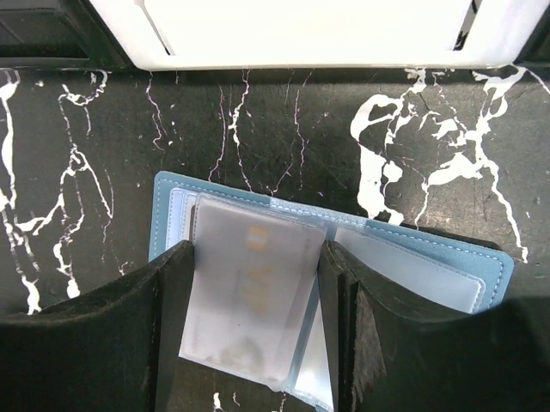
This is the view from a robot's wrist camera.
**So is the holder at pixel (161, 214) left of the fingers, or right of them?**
left

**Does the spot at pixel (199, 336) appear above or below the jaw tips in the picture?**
below

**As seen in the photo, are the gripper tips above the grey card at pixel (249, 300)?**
yes

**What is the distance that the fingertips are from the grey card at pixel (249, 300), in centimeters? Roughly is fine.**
3

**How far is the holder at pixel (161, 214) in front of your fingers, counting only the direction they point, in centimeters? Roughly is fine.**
2

